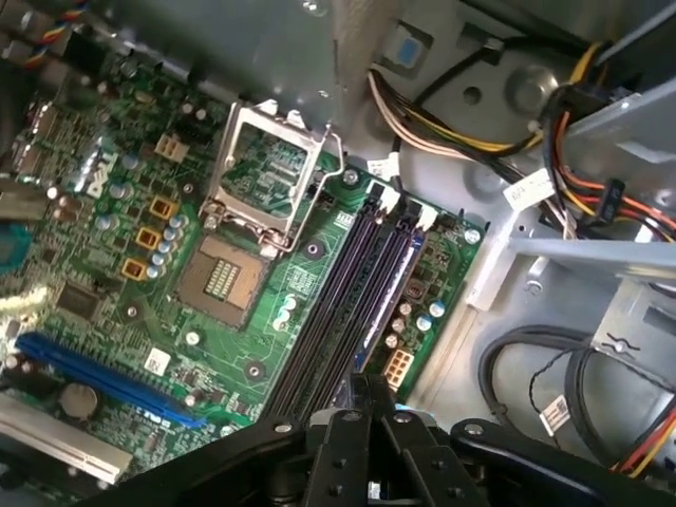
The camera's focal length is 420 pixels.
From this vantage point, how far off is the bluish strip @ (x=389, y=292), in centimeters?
20.7 centimetres.
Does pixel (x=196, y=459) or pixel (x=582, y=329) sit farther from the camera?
Pixel (x=582, y=329).
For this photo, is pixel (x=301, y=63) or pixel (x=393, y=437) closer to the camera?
Pixel (x=393, y=437).
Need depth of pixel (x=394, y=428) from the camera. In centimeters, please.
11.3 centimetres.
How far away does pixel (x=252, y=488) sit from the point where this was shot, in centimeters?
10.0 centimetres.
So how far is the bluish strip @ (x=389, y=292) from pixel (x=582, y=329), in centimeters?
12.0 centimetres.
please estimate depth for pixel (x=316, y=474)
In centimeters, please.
8.6 centimetres.
